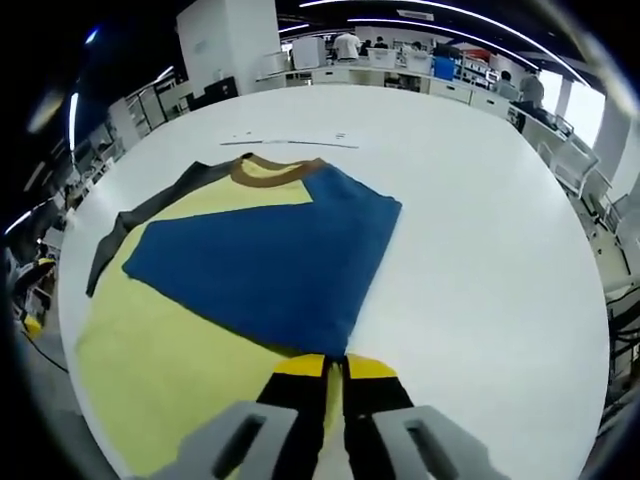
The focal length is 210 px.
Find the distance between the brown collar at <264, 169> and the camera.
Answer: 9.8 inches.
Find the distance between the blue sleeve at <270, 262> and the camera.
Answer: 6.3 inches.
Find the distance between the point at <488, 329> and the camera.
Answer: 4.7 inches.
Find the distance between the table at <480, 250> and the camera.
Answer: 6.3 inches.
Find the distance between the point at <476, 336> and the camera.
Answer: 4.7 inches.
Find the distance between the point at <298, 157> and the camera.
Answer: 10.6 inches.
